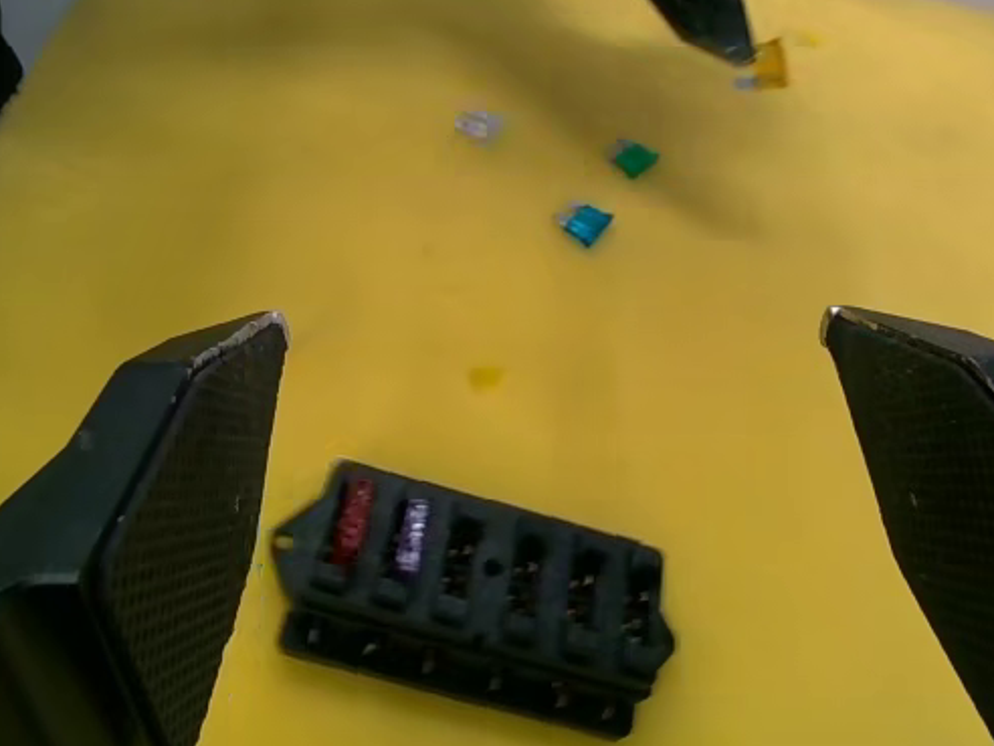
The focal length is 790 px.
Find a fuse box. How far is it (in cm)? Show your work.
Location: (477, 599)
Opposite edges: (272, 545), (673, 650)
Span in pixels = sqrt((673 - 272)^2 + (650 - 545)^2) = 415 px
Physical span: about 10.2 cm
Distance from the camera = focal length * physical span / span in pixels = 790 * 10.2 / 415 = 19.4 cm
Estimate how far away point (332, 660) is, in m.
0.19
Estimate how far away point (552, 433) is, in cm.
24.2
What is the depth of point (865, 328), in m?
0.10
